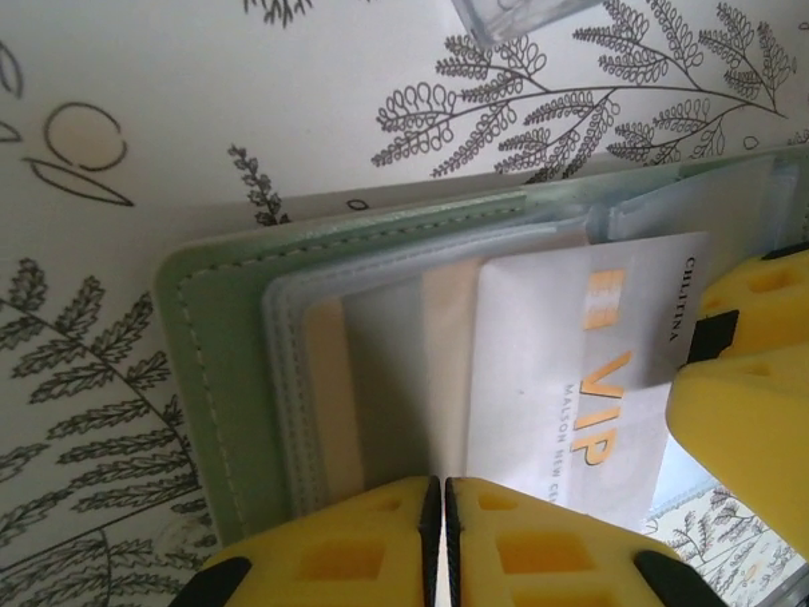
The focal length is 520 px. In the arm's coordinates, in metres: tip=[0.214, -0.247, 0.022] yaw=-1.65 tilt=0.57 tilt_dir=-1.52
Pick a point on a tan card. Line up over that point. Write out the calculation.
Tan card: pixel (448, 333)
Going straight down, the gripper lands at: (415, 470)
Gap right in the image ≈ 0.005 m
Gap up in the image ≈ 0.030 m
Image right, in the arm's axes = (cos(yaw), sin(yaw)) = (cos(-1.65), sin(-1.65)) = (-0.079, -0.997)
Image up, in the arm's axes = (-sin(yaw), cos(yaw)) = (0.997, -0.079)
Move = gap right × image right + gap up × image up = 0.005 × (-0.079, -0.997) + 0.030 × (0.997, -0.079) = (0.030, -0.007) m
Goal = tip + move = (0.214, -0.247) + (0.030, -0.007) = (0.244, -0.254) m
Length of the move = √(0.030² + (-0.007)²) = 0.031 m
Already lined up (within 0.02 m)? 0.031 ≥ 0.02, so no
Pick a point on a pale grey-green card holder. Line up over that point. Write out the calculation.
Pale grey-green card holder: pixel (215, 375)
Going straight down, the gripper lands at: (415, 470)
Gap right in the image ≈ -0.033 m
Gap up in the image ≈ 0.032 m
Image right, in the arm's axes = (cos(yaw), sin(yaw)) = (cos(-1.65), sin(-1.65)) = (-0.079, -0.997)
Image up, in the arm's axes = (-sin(yaw), cos(yaw)) = (0.997, -0.079)
Move = gap right × image right + gap up × image up = -0.033 × (-0.079, -0.997) + 0.032 × (0.997, -0.079) = (0.035, 0.030) m
Goal = tip + move = (0.214, -0.247) + (0.035, 0.030) = (0.249, -0.217) m
Length of the move = √(0.035² + 0.030²) = 0.046 m
Already lined up (within 0.02 m)? 0.046 ≥ 0.02, so no
